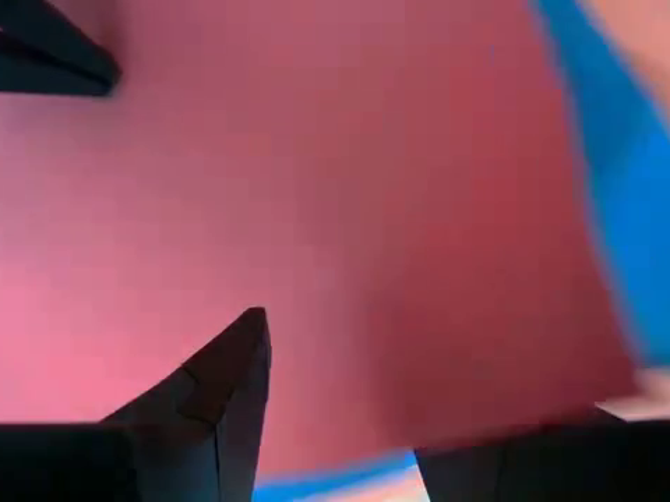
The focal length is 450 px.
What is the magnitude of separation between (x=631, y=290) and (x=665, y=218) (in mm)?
17

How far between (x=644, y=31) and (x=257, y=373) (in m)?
0.097

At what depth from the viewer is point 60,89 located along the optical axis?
0.406ft

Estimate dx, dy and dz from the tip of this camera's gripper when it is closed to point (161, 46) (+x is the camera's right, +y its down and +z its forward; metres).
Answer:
(-0.053, -0.080, 0.022)

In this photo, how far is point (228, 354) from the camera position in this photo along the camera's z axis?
7.5 centimetres

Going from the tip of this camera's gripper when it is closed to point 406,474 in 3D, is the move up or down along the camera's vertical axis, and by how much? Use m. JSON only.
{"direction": "down", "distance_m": 0.051}

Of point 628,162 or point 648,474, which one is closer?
point 648,474

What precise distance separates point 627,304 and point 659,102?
0.044 metres

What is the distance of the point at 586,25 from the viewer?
0.309 ft

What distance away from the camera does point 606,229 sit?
10.5 centimetres

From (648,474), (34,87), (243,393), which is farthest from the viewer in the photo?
(34,87)

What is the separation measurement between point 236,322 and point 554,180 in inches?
3.02

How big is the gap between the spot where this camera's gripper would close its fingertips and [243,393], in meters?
0.043

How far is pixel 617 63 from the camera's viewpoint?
0.094 m

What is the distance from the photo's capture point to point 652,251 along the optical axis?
103mm

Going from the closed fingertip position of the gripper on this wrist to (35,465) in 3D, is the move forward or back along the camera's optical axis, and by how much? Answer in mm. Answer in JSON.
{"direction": "back", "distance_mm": 77}

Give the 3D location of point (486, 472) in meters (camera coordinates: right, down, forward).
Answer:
(0.021, 0.032, 0.066)

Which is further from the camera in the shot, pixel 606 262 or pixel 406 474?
pixel 406 474

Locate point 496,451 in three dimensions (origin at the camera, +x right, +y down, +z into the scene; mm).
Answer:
(22, 28, 64)

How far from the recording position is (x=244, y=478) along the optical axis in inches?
2.98

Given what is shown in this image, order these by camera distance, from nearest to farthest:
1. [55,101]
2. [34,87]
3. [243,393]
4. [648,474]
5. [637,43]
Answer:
[648,474] → [243,393] → [637,43] → [34,87] → [55,101]

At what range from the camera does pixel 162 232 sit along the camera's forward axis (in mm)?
157

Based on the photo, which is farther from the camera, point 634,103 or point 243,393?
point 634,103

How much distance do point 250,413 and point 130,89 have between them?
0.109 m

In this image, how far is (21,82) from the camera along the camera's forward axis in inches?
4.58

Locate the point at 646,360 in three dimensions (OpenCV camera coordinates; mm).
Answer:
(72, 25, 111)

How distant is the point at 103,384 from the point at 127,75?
13.0cm
